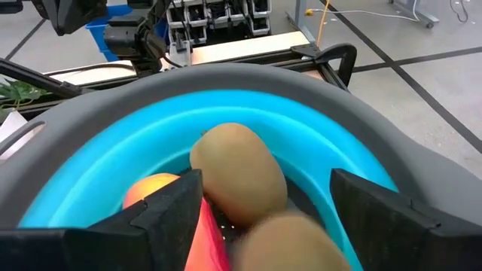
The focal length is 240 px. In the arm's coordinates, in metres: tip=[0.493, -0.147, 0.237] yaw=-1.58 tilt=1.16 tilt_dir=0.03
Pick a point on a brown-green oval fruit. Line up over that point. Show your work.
Brown-green oval fruit: at (243, 178)
Where the gripper would land: (267, 218)
Gap right in the picture ~ -0.012 m
Gap up in the picture ~ 0.017 m
Picture right, in the arm's axes = (cos(yaw), sin(yaw)) = (cos(-1.58), sin(-1.58)) = (-0.009, -1.000)
Picture up, in the arm's axes = (-sin(yaw), cos(yaw)) = (1.000, -0.009)
Move = gap right * picture right + gap up * picture up = -0.012 * (-0.009, -1.000) + 0.017 * (1.000, -0.009) = (0.017, 0.012) m
New position = tip + move = (0.493, -0.147) + (0.017, 0.012) = (0.510, -0.135) m
Length of the move = sqrt(0.017**2 + 0.012**2) = 0.021 m
Lined up before the move (within 0.02 m)? 0.021 >= 0.02, so no
